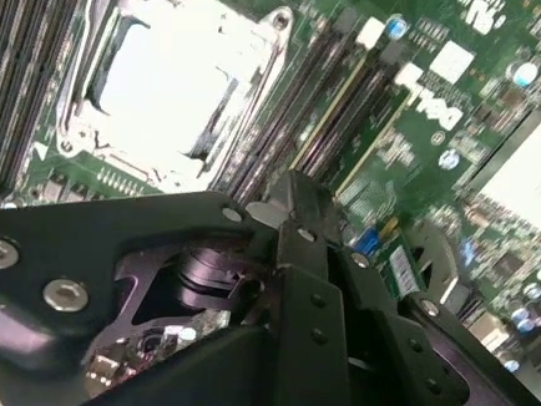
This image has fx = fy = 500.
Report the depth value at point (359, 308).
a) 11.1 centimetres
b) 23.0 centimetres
a
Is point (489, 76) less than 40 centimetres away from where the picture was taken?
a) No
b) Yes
b
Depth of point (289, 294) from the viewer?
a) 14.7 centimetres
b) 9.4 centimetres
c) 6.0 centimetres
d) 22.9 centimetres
b
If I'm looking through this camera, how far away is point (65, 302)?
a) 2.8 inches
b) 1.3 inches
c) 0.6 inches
a
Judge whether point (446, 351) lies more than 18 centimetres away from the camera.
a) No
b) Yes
a
